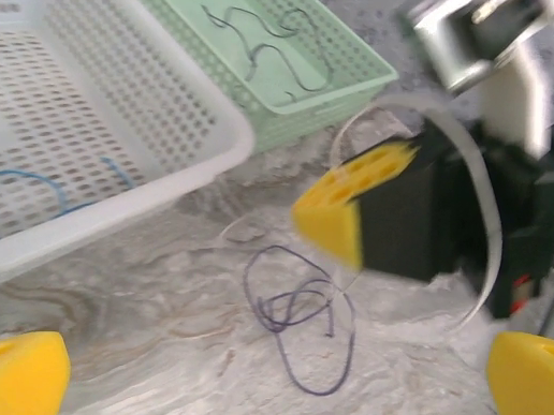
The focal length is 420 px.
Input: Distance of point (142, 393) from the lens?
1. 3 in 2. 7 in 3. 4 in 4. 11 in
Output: 4
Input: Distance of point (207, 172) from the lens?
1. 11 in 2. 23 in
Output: 1
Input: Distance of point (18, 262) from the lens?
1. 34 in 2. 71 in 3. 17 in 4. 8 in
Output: 4
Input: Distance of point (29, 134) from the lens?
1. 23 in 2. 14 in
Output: 2
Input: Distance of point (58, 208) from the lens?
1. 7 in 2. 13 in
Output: 2
